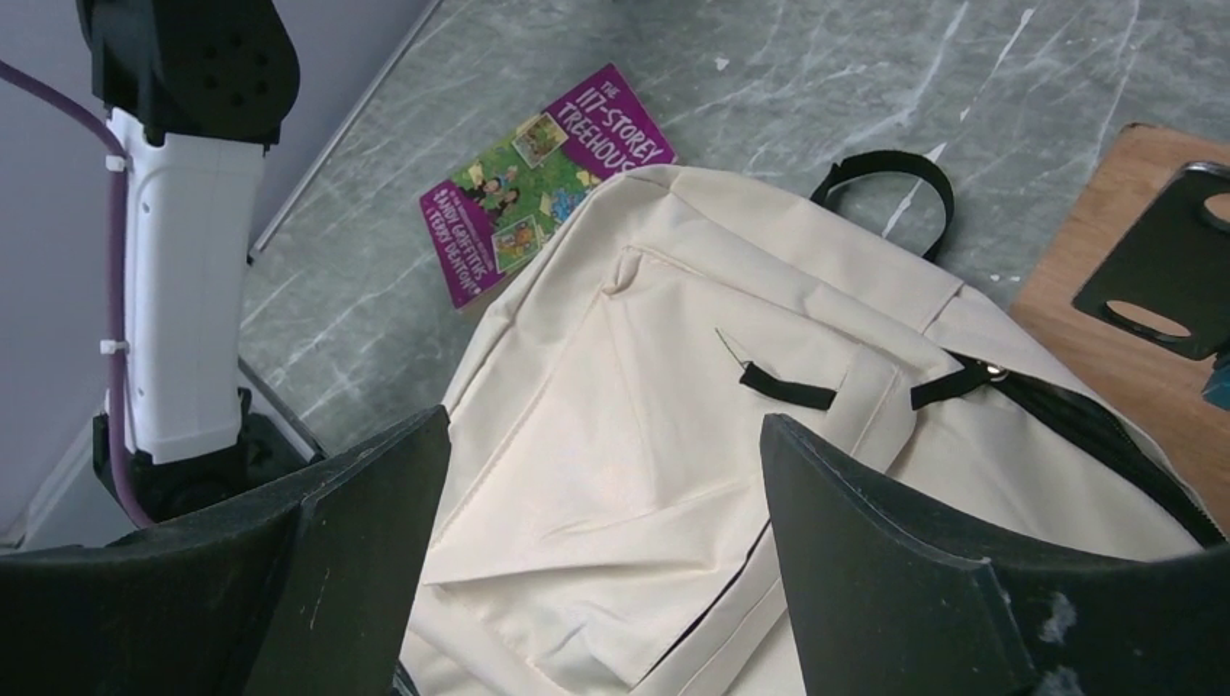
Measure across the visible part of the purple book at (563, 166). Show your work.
True size ~ 19.6 cm
Edges: (438, 253), (645, 109)
Size in pixels = sqrt((645 - 438)**2 + (253 - 109)**2) = 252 px
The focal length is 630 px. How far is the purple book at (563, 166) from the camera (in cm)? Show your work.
Distance = focal length * true size / size in pixels = 630 * 19.6 / 252 = 49.0 cm
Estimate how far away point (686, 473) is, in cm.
31.9
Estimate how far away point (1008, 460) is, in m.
0.271
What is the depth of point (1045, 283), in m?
0.352
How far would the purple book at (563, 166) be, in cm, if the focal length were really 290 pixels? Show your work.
Distance = focal length * true size / size in pixels = 290 * 19.6 / 252 = 22.6 cm
